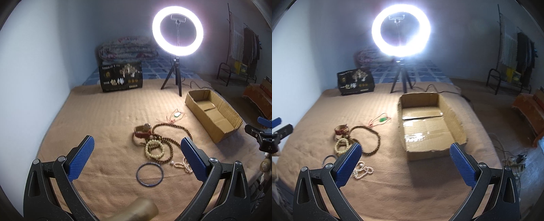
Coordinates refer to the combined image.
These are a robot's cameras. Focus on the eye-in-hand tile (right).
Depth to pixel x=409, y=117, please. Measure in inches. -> Roughly 15 in from the viewpoint.
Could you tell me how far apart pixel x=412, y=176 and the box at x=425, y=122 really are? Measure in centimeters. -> approx 20 cm
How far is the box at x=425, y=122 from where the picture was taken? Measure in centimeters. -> Looks like 37 cm.
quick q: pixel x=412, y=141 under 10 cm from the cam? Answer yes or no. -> No.
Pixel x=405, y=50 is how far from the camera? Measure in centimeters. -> Looks like 41 cm.
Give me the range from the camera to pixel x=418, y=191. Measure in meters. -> I'd say 0.19 m.
